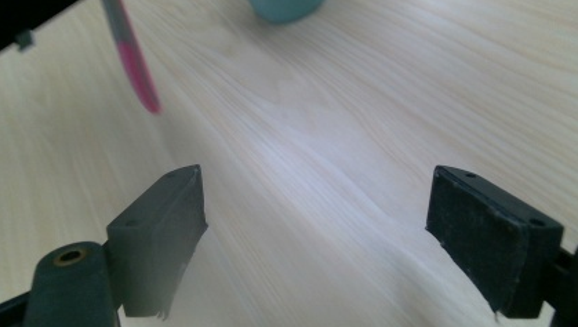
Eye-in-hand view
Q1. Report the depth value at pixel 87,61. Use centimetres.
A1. That's 33.0 cm.

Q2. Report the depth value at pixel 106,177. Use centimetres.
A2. That's 23.3 cm.

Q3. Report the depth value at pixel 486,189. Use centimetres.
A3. That's 7.5 cm.

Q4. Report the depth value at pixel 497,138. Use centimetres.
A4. That's 16.7 cm.

